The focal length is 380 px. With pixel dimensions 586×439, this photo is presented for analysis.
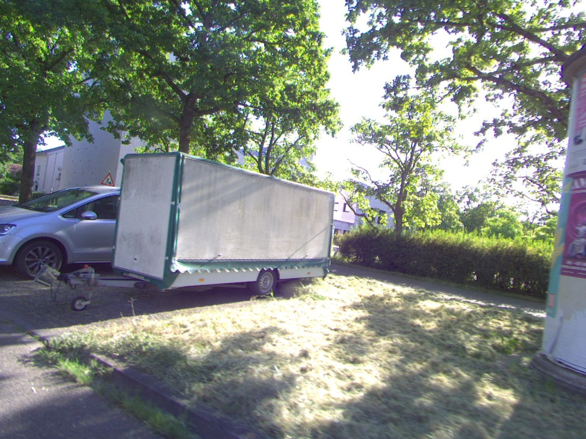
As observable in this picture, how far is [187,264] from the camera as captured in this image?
5938 mm

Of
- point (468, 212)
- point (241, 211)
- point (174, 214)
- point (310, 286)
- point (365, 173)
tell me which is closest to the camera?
point (174, 214)

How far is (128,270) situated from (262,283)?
7.69 feet

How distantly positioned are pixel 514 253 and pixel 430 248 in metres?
3.15

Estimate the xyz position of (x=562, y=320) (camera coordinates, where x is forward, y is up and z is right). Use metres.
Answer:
(4.28, -1.15, 3.19)

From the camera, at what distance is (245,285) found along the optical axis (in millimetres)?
7883

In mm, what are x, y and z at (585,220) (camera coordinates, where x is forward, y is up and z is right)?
(4191, -6, 3383)

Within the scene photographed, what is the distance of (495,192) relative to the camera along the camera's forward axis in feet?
45.3

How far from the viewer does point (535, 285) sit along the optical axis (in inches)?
558

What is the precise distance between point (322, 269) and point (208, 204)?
11.9 feet

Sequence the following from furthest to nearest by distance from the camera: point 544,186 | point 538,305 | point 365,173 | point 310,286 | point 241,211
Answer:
point 365,173
point 544,186
point 538,305
point 310,286
point 241,211

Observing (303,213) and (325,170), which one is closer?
(303,213)

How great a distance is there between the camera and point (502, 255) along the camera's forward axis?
45.8 ft

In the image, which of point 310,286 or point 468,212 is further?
point 468,212

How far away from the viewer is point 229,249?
6595 millimetres

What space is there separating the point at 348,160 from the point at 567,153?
1443cm

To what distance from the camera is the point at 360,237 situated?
1763cm

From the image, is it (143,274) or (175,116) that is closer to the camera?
(143,274)

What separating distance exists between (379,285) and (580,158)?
728 centimetres

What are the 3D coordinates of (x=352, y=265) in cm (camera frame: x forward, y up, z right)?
(1747, -203, 273)

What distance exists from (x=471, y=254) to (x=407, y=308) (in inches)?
328

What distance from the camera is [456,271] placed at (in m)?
15.0

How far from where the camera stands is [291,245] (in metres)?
7.90
